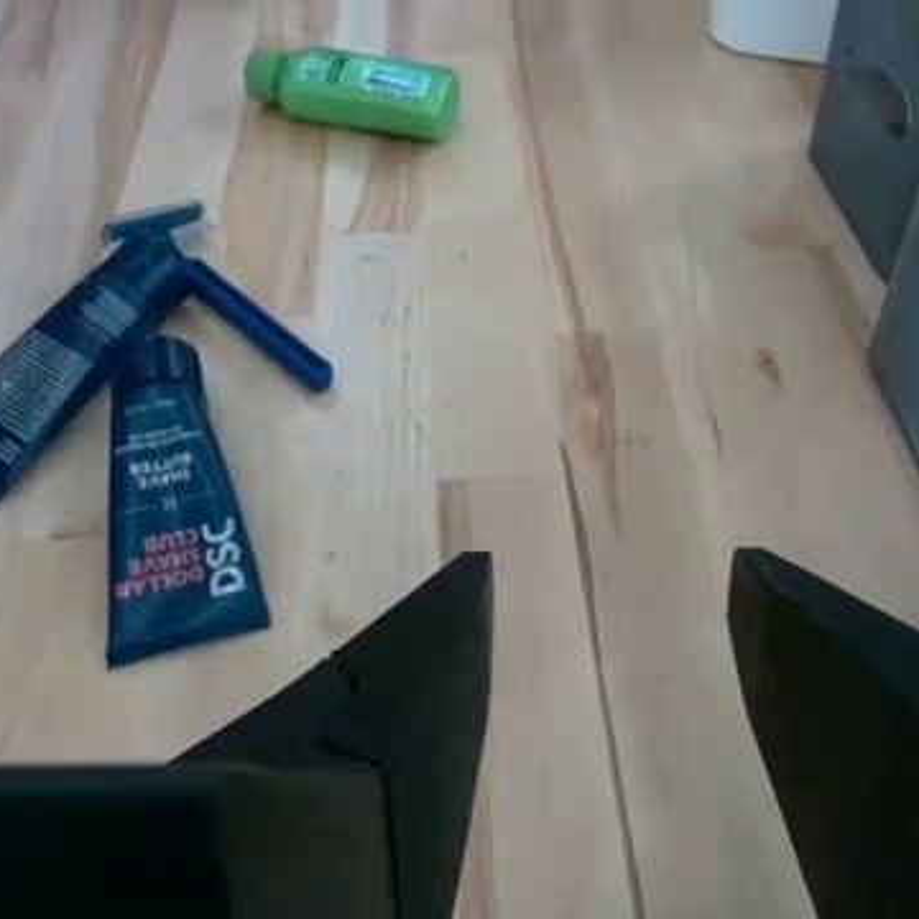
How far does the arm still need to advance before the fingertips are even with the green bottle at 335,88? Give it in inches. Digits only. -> 12.4
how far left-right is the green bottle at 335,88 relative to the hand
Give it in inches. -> left by 4.3
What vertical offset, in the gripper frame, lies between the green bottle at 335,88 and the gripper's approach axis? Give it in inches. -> up by 3.1
